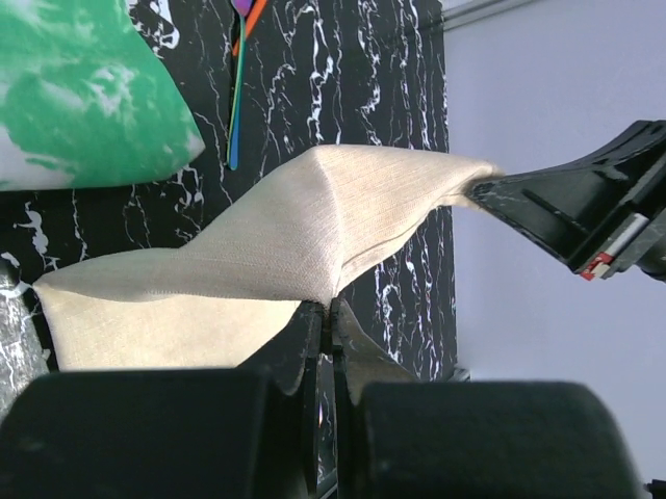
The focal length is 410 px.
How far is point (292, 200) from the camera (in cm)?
18.3
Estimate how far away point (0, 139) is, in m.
0.22
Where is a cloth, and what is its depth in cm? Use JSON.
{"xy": [195, 306], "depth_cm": 35.4}
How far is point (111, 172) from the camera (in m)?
0.28
